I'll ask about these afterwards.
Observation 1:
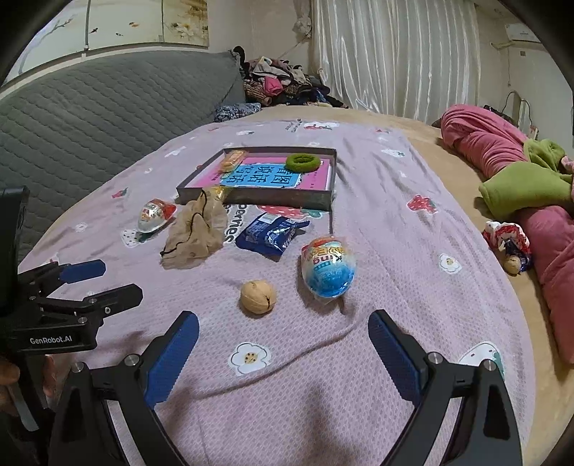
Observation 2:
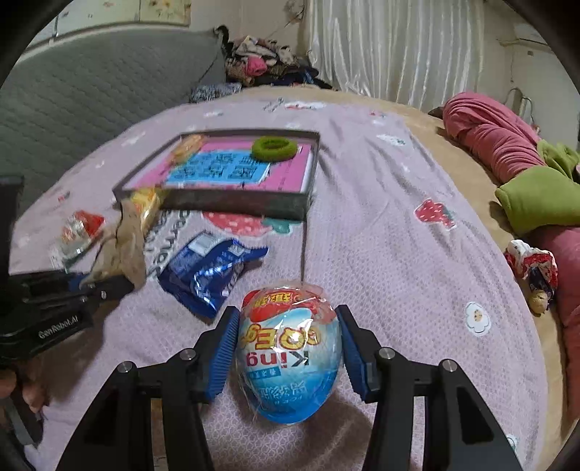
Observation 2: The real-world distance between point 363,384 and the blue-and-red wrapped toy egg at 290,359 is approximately 1.2 inches.
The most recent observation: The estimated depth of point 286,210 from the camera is 9.5 inches.
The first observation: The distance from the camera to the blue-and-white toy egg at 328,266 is 7.6 inches.
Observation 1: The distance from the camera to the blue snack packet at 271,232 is 10.4 inches.
